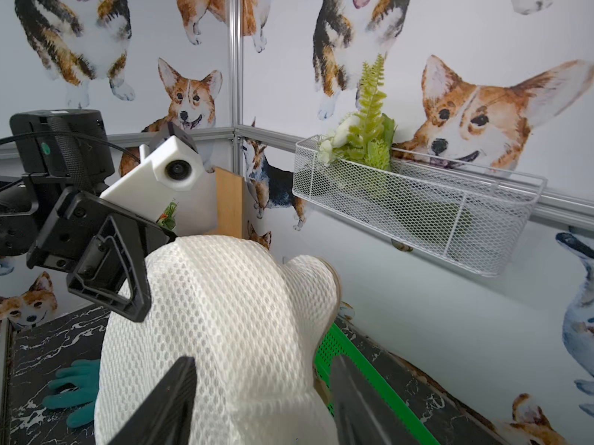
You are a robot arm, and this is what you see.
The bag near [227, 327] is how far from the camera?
about 13.3 cm
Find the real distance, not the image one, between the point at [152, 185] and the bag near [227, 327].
about 15.0 cm
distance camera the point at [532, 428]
about 52.0 cm
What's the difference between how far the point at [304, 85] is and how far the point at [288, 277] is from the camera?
about 49.4 cm
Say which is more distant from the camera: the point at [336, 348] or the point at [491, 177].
the point at [336, 348]
